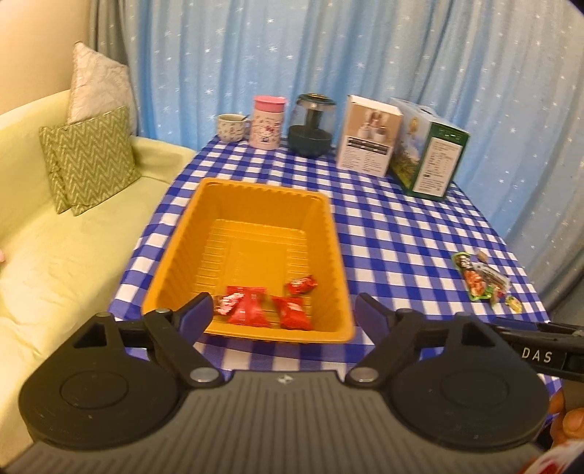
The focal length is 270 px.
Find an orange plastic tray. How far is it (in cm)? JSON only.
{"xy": [240, 234], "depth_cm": 44.8}
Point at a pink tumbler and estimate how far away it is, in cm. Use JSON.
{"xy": [268, 109], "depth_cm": 67.6}
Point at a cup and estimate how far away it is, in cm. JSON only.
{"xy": [232, 125], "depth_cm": 70.6}
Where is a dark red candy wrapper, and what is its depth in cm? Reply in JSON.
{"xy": [292, 316], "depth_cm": 30.8}
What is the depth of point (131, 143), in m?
1.099
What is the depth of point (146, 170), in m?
1.153
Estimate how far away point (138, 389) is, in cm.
4.9
